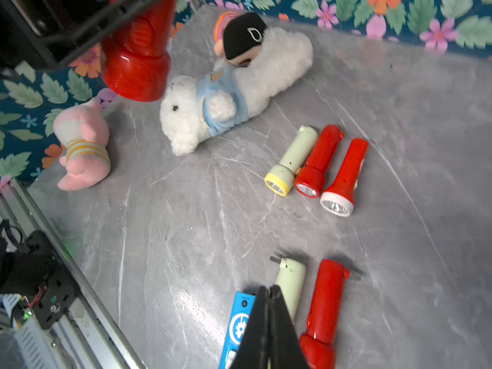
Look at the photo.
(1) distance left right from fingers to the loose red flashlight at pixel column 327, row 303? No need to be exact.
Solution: Right 8 cm.
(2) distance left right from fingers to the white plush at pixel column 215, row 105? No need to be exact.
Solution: Left 8 cm.
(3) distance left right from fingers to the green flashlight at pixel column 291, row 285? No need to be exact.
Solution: Right 4 cm.
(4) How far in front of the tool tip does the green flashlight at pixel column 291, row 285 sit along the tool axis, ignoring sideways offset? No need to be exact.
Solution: 12 cm.
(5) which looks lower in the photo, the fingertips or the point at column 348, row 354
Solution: The point at column 348, row 354.
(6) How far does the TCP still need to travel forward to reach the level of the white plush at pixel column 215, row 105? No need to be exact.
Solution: 26 cm.
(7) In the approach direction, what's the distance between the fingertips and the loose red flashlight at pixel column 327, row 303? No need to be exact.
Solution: 10 cm.
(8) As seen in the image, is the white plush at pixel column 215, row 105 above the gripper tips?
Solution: Yes.
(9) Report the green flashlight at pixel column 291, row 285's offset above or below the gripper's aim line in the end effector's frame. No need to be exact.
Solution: Down 15 cm.
